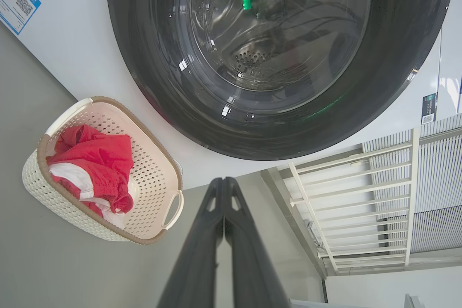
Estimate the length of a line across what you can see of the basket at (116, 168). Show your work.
Physical span: about 23.7 cm
Edges: (73, 224), (147, 129)
Apparent span = sqrt((147 - 73)^2 + (224 - 129)^2) = 120 px
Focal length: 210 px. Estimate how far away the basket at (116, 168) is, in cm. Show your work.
Distance from the camera = focal length * physical span / apparent span = 210 * 23.7 / 120 = 41.5 cm
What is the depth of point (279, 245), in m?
1.507
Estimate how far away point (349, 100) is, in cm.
35.2
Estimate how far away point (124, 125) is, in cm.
47.6
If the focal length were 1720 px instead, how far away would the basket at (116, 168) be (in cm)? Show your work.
Distance from the camera = focal length * physical span / apparent span = 1720 * 23.7 / 120 = 339.7 cm
